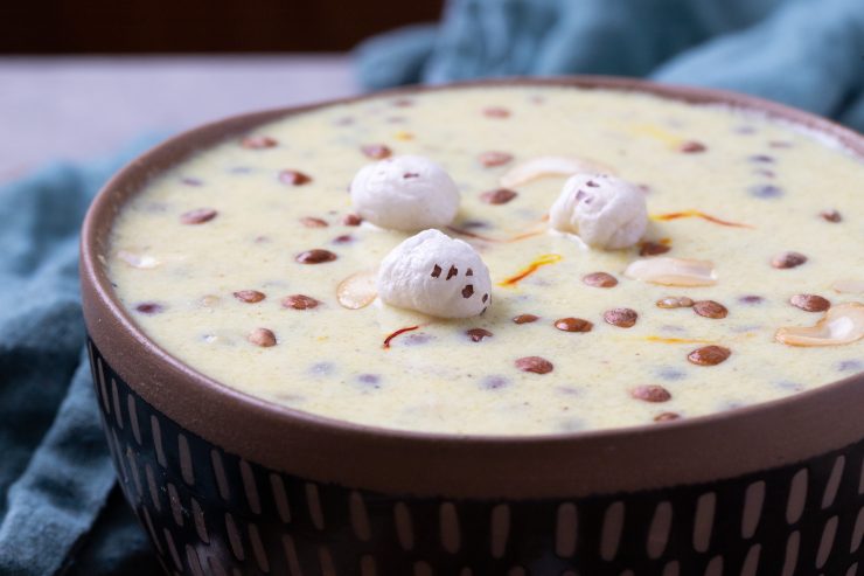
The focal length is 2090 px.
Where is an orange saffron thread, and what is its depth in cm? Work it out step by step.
Pixel: (698, 216)
Opposite edges: (652, 215), (752, 227)
Size in the image = √((752 − 652)² + (227 − 215)²) = 101 px
Real size ≈ 1.7 cm
Distance from the camera = focal length × real size ÷ size in the image = 2090 × 1.7 ÷ 101 = 35.2 cm
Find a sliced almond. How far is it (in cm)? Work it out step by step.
Pixel: (551, 169)
Opposite edges: (501, 177), (613, 169)
Size in the image = √((613 − 501)² + (177 − 169)²) = 112 px
Real size ≈ 2.0 cm
Distance from the camera = focal length × real size ÷ size in the image = 2090 × 2.0 ÷ 112 = 37.3 cm
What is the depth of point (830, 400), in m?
0.285
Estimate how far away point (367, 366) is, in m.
0.301
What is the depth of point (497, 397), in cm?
29.3
